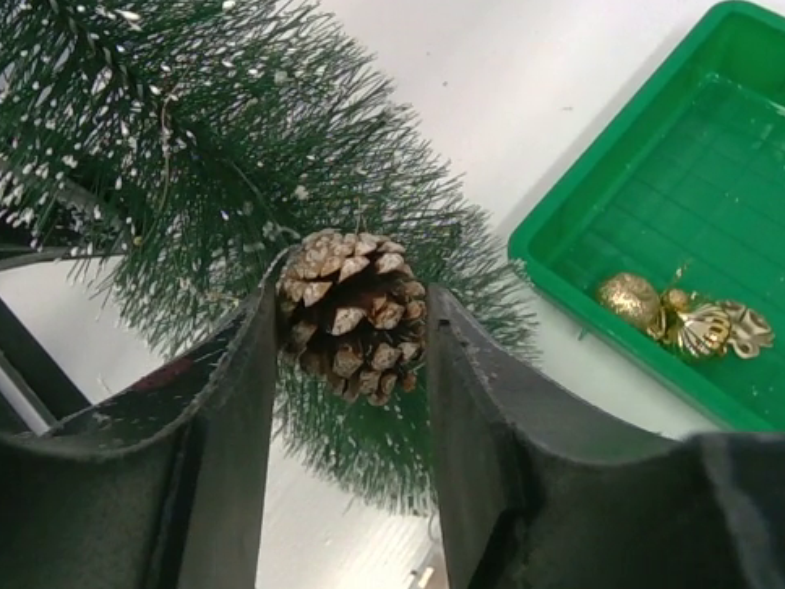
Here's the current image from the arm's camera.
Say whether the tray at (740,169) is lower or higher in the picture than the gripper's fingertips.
higher
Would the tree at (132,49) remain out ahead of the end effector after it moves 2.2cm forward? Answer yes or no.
yes
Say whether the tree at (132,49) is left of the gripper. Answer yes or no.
yes
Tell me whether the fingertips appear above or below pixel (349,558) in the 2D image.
above
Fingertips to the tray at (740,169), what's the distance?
38.5cm
